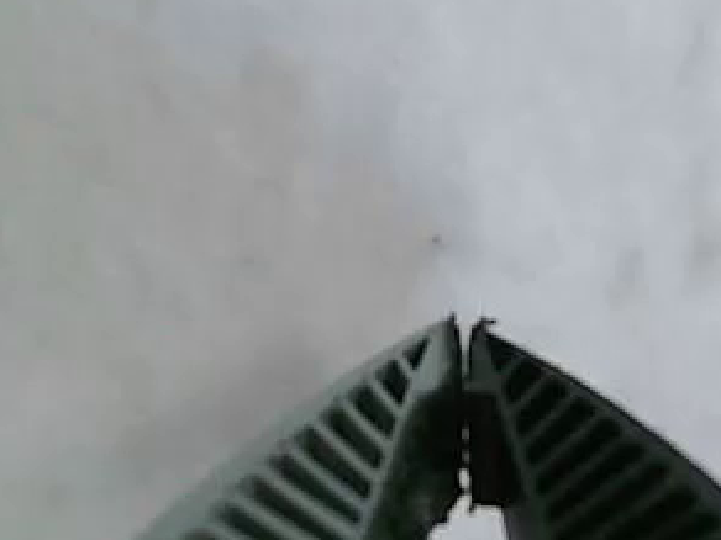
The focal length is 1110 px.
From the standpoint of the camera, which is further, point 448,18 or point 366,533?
point 448,18

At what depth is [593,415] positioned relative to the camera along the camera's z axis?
0.108 meters

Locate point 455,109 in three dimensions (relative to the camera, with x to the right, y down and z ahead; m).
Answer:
(0.012, -0.020, 0.139)

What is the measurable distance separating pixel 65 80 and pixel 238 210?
0.088 feet

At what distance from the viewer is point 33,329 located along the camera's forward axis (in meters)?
0.148

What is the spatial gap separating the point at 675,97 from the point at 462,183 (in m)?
0.029

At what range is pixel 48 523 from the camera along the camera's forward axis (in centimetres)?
15.0

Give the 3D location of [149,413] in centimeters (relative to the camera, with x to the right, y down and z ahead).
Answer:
(-2.6, 1.7, 14.7)

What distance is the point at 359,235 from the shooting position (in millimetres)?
142

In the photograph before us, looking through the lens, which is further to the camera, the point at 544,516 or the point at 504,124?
the point at 504,124

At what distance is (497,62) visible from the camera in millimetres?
138

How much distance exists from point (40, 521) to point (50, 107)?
51 mm

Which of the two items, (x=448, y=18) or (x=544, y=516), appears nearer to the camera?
(x=544, y=516)

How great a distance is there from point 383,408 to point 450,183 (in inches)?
1.46

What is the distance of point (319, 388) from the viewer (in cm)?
14.4

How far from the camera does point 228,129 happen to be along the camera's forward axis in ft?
0.468

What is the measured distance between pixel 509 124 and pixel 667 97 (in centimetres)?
2.0

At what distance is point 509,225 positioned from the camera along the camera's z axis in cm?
13.9

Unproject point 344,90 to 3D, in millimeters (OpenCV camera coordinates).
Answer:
(-2, -23, 140)

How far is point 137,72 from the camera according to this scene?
0.144 m

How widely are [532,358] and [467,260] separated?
26 millimetres
